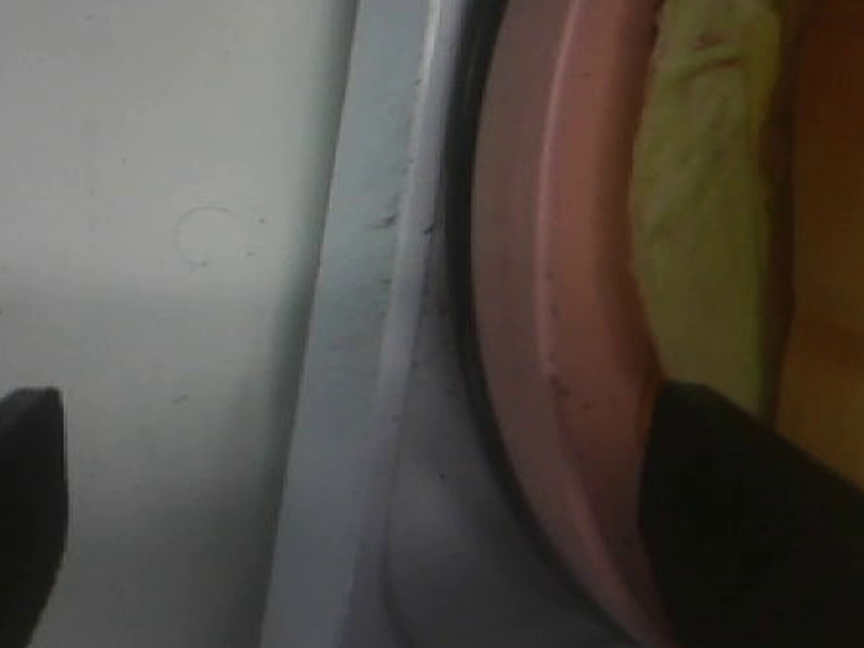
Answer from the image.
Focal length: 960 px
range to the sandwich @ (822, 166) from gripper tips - 11.6 cm.
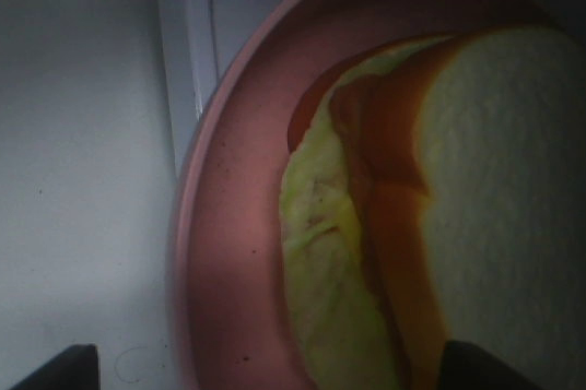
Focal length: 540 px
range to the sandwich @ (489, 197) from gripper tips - 8.8 cm.
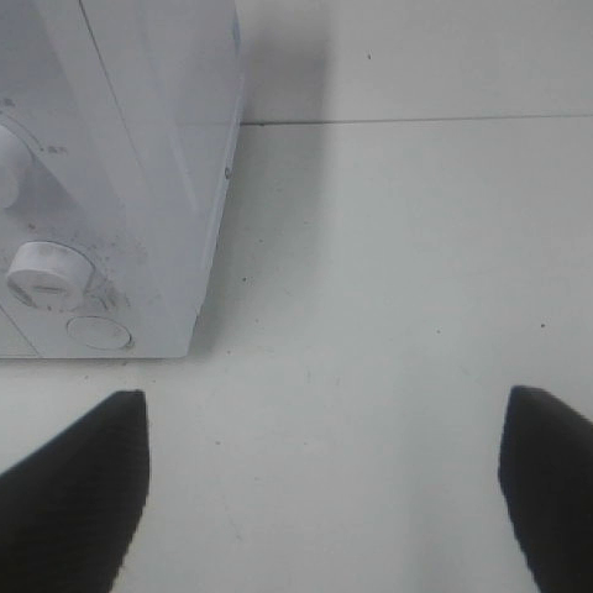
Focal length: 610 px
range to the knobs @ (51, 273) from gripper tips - 21.5 cm.
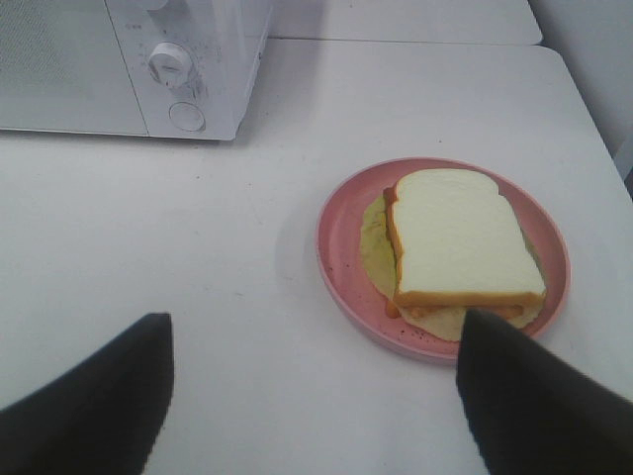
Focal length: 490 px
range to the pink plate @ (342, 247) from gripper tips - 32.2 cm.
